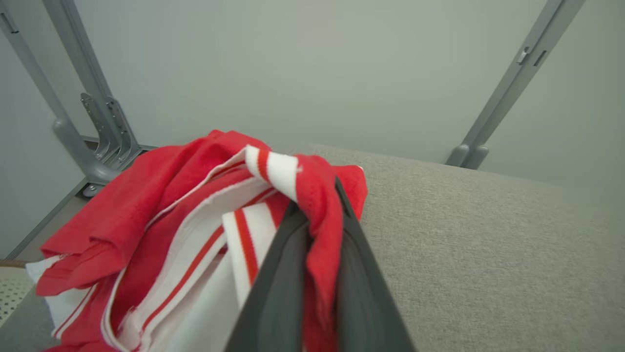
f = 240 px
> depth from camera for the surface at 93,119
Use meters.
0.549 m
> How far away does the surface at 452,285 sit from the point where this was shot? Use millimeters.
208 mm
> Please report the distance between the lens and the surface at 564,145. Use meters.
0.621 m
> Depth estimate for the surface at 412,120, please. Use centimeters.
58.1 cm
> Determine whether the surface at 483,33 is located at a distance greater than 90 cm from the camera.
no
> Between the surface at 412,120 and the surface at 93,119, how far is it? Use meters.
0.765 m
